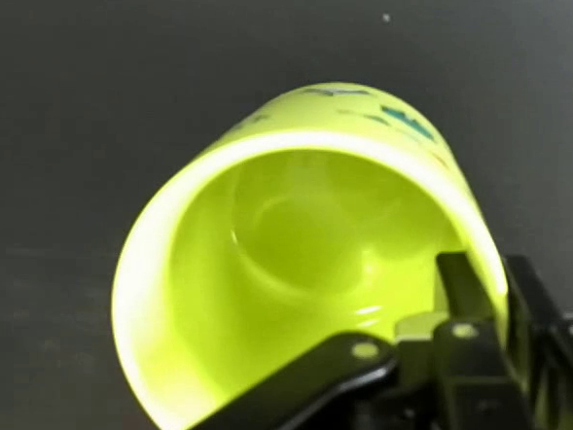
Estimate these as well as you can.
Estimate the distance that separates pixel (498, 166) and pixel (517, 191). Use inches.
Answer:
0.5 in
Guess how far pixel (94, 115) is from the lens. Use inches.
Answer:
11.9 in
depth of pixel (564, 127)
Use inches.
Answer:
10.3 in
In the actual world, pixel (249, 299) is how far from pixel (25, 397)? Use inches.
Answer:
7.8 in
In three-dimensional space, how far apart are pixel (564, 127) and pixel (97, 114)? Use inches.
Answer:
7.4 in
How far off is pixel (498, 166) from whoever took this picture? Use inches.
Answer:
10.8 in
Which object, pixel (517, 191) or pixel (249, 299), has more distance to the camera?
Answer:
pixel (517, 191)
